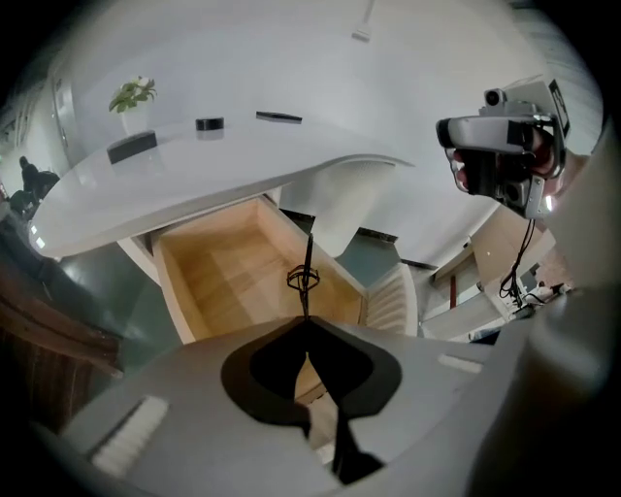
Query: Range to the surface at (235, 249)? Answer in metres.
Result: Close to 0.298 metres.
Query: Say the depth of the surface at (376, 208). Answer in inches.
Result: 42.4 inches, roughly.
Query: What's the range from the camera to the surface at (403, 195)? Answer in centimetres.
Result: 98.9 centimetres, roughly.
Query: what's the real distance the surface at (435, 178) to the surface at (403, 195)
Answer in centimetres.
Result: I get 29.6 centimetres.
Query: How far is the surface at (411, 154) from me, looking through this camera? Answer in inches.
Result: Its depth is about 30.1 inches.
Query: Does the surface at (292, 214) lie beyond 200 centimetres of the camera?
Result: No.
